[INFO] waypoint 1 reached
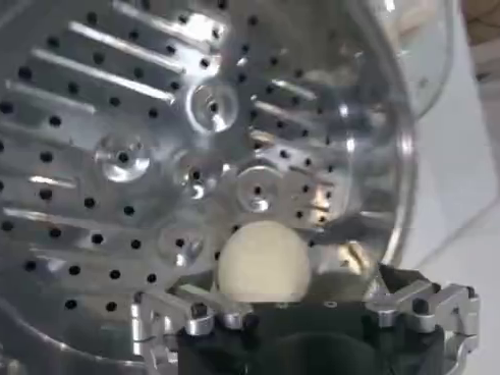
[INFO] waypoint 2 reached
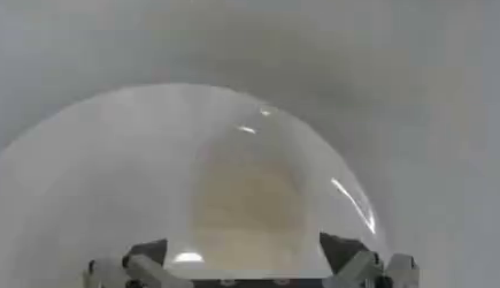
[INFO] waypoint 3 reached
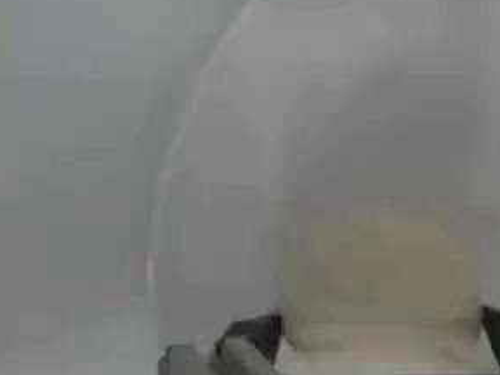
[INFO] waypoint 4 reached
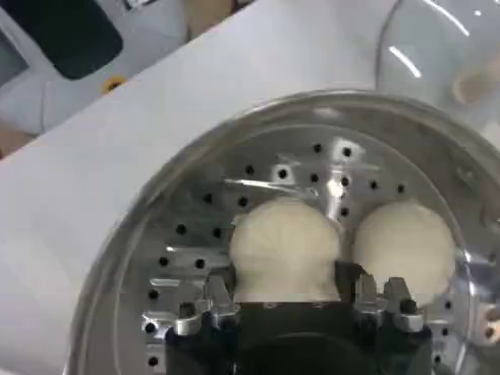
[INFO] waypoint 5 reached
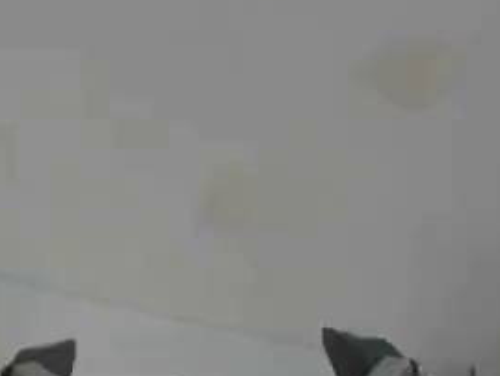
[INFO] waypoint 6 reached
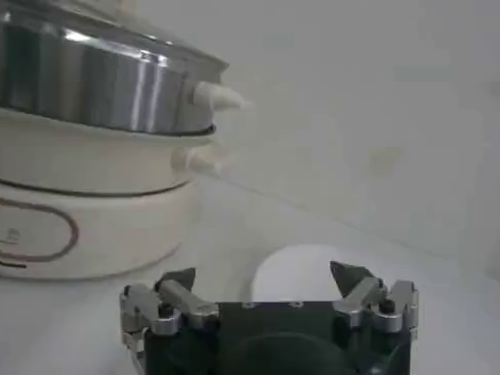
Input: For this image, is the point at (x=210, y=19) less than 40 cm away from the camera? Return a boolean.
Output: False
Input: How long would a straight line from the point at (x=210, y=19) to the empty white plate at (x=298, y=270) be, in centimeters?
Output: Roughly 50.2 cm
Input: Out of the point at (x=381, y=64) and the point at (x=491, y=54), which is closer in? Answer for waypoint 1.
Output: The point at (x=381, y=64)
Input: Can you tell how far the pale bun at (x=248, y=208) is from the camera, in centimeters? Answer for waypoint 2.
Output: Roughly 26.6 cm
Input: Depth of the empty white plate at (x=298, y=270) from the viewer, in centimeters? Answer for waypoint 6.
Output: Roughly 40.4 cm
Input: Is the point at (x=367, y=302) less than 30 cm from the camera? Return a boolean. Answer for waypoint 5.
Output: False
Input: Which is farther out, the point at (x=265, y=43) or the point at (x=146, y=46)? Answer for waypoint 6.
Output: The point at (x=265, y=43)
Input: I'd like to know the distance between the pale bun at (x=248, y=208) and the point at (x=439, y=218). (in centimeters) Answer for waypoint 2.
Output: Roughly 17.2 cm
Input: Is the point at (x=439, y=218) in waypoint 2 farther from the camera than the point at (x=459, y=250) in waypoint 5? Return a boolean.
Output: False
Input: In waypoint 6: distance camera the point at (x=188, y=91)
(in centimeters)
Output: Roughly 28.9 cm
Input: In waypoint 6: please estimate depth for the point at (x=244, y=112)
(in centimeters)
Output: Roughly 65.1 cm
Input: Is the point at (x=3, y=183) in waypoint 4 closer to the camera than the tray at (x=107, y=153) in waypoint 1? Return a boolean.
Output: False
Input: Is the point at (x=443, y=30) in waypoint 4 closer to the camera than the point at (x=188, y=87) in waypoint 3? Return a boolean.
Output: False
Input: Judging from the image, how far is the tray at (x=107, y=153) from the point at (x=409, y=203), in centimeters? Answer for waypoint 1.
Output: Roughly 21.5 cm
